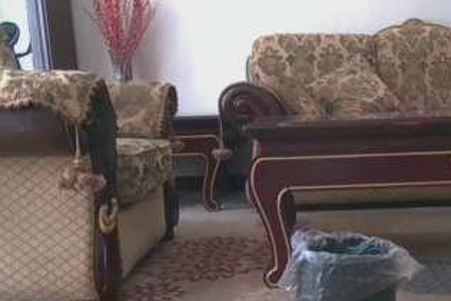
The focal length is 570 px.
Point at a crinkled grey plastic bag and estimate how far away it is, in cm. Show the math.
Pixel: (332, 268)
Edges: (287, 266), (416, 272)
Size in the image = sqrt((416 - 287)^2 + (272 - 266)^2) = 129 px
Real size ≈ 26.4 cm
Depth = focal length * real size / size in the image = 570 * 26.4 / 129 = 116.7 cm
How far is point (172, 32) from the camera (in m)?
3.567
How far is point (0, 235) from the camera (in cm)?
149.9
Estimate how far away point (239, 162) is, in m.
3.034
